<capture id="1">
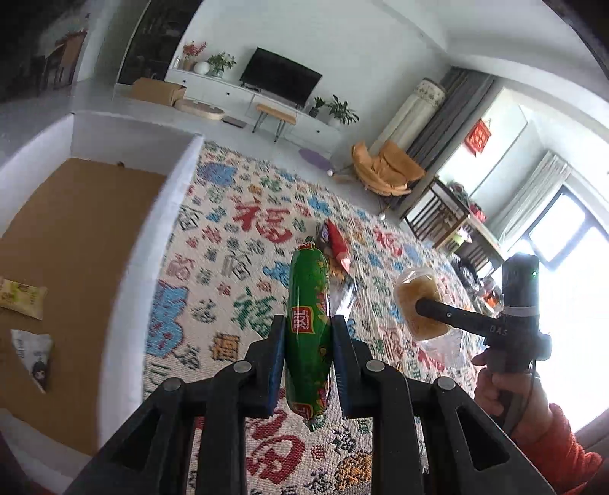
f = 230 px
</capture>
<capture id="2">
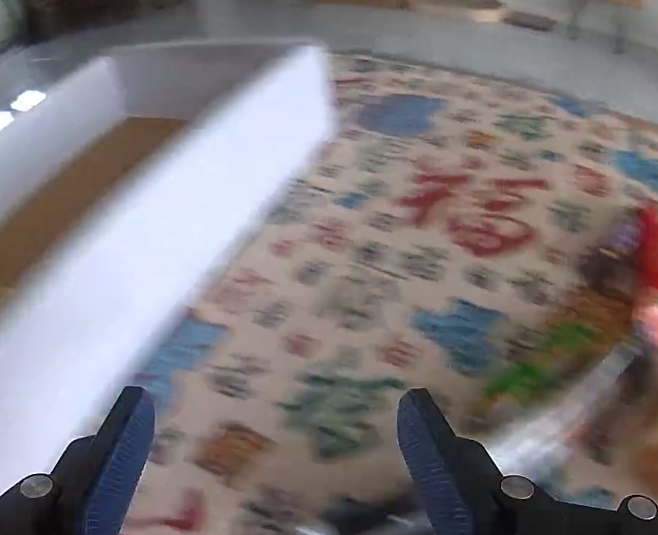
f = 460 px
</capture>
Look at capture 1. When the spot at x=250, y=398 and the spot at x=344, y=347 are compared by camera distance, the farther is the spot at x=344, y=347.
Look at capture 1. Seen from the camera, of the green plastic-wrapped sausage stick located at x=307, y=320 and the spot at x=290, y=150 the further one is the spot at x=290, y=150.
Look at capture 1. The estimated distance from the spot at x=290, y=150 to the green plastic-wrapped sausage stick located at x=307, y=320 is 2580 millimeters.
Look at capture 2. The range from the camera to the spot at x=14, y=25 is 3515 millimeters.
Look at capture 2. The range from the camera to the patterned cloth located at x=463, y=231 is 340 millimeters.
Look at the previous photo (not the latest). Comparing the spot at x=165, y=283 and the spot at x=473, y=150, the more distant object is the spot at x=473, y=150.
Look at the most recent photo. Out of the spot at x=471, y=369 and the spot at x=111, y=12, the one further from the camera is the spot at x=111, y=12.
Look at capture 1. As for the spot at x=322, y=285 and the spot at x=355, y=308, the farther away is the spot at x=355, y=308.
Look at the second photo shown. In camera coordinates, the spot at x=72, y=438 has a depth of 244 millimeters.
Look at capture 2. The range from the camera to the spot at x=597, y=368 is 220 millimeters.
